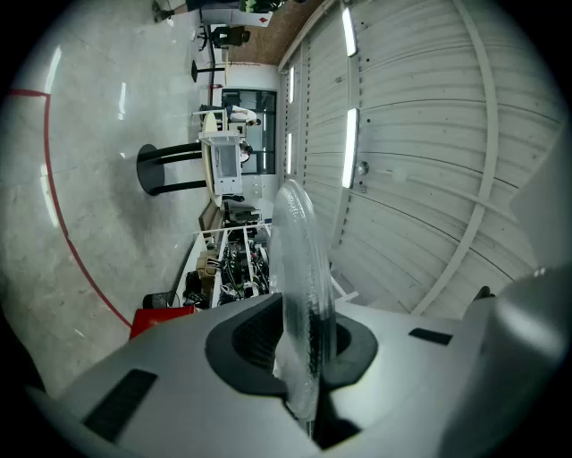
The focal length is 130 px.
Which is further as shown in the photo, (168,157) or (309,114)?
(309,114)

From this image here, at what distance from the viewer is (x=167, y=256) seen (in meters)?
1.47

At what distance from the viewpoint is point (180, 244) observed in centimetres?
192.4

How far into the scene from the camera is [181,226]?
2050 mm

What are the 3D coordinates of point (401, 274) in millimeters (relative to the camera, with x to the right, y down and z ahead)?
(1796, 695, 1649)

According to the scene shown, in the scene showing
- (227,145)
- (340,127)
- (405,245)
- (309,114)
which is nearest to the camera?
(227,145)

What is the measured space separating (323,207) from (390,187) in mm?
1857

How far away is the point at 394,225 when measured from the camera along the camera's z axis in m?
1.75

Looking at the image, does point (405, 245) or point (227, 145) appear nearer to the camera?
point (227, 145)

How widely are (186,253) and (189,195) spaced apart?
4.183ft

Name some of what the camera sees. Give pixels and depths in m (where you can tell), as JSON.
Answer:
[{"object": "white box-like appliance", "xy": [222, 161], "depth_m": 1.143}, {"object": "plate", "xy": [300, 269]}]

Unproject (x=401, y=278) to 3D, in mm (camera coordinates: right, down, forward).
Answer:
(1804, 768, 1643)

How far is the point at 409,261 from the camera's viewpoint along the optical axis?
1.52 metres

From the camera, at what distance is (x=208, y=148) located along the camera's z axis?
1019mm

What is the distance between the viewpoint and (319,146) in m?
3.23

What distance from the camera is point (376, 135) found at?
171.2 centimetres

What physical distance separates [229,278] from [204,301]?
1.508ft

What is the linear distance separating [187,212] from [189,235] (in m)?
0.47
